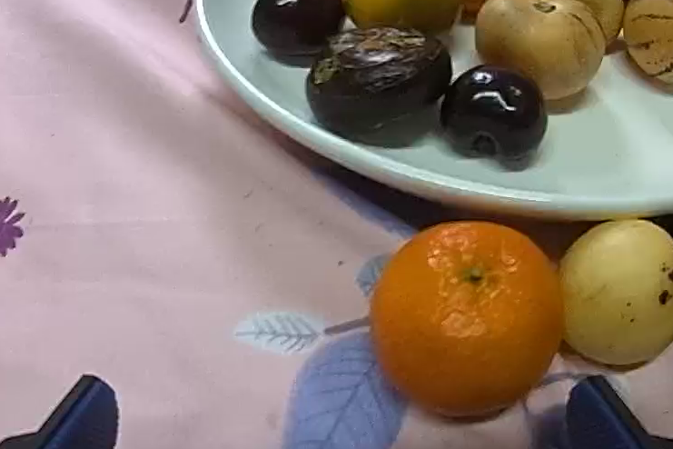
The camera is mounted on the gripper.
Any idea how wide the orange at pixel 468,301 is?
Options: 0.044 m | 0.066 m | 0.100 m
0.044 m
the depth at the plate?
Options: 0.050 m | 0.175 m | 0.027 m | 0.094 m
0.175 m
